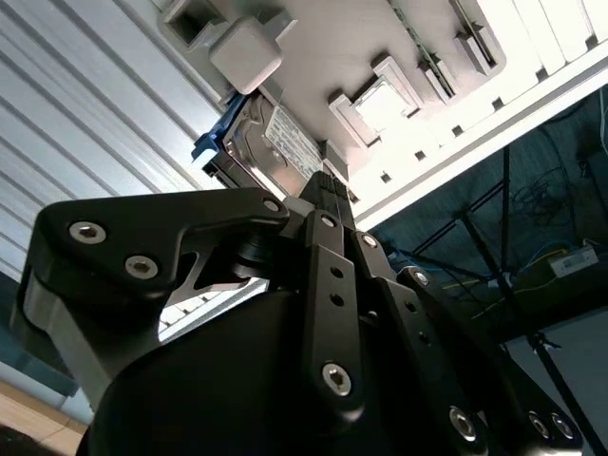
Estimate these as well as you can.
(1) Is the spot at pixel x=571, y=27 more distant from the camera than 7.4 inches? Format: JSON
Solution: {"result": true}
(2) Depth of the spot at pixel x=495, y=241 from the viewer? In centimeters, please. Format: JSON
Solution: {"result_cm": 139.6}
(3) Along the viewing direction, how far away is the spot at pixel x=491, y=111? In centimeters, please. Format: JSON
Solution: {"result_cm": 34.1}
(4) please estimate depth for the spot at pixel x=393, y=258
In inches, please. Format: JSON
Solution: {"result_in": 56.2}
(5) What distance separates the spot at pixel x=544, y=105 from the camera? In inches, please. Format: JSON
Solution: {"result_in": 13.2}
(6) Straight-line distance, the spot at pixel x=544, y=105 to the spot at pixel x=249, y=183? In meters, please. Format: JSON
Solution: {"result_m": 0.287}
